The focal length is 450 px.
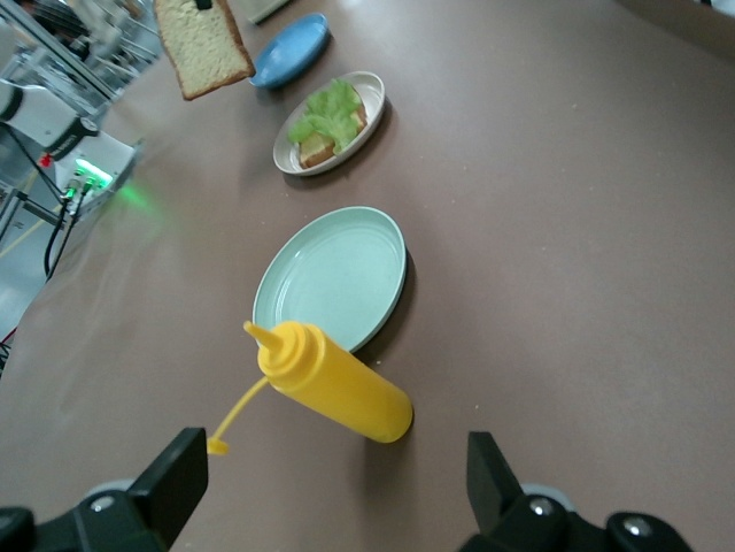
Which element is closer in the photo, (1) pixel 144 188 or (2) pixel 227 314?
(2) pixel 227 314

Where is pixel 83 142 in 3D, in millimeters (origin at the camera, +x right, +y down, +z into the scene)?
(-683, -323, 1047)

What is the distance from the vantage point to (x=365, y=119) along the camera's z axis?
24.69 inches

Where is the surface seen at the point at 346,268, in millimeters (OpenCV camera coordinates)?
(-27, -10, 497)

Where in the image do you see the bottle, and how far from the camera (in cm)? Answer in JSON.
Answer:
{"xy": [332, 388], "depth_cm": 27.9}

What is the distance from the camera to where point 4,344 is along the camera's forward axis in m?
1.091

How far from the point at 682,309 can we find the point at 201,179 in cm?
79.0

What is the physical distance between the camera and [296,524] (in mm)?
376

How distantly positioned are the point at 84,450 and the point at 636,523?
2.283 ft

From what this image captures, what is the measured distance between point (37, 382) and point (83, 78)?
4.302 ft

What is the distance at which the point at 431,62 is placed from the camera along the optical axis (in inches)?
25.22

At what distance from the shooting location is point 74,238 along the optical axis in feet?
3.487

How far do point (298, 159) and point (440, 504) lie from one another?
510mm

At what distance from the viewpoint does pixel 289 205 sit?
640mm

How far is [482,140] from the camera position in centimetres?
49.9

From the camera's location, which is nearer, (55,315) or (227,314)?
(227,314)

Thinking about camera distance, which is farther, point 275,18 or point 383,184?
point 275,18

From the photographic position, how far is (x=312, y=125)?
0.637 metres
